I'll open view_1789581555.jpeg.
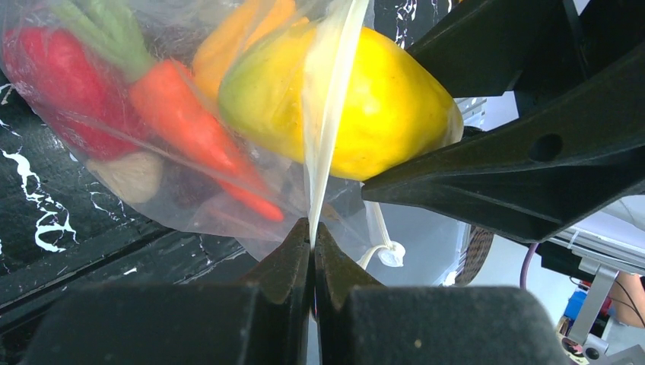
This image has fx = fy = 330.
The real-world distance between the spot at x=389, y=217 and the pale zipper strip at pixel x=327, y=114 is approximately 543 mm.
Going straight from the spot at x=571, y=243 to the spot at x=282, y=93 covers 821 mm.
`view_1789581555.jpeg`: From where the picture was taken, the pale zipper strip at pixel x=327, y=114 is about 105 mm away.
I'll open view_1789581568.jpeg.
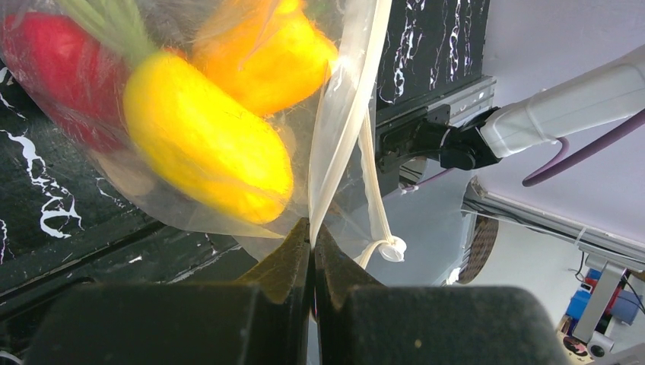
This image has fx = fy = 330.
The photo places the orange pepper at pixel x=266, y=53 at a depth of 191 mm.
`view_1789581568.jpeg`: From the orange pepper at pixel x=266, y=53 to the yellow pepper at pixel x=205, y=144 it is 66 mm.
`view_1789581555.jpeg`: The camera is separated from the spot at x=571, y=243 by 698 mm.
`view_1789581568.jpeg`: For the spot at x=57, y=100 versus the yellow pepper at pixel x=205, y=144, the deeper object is the spot at x=57, y=100.
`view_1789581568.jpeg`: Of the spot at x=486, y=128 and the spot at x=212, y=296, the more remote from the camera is the spot at x=486, y=128.
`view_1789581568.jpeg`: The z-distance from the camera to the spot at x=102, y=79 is 198 mm.
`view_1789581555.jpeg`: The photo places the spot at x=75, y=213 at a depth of 274 mm.
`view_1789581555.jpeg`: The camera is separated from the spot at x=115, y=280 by 317 mm.
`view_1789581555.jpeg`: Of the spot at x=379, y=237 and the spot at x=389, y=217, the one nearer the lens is the spot at x=379, y=237.
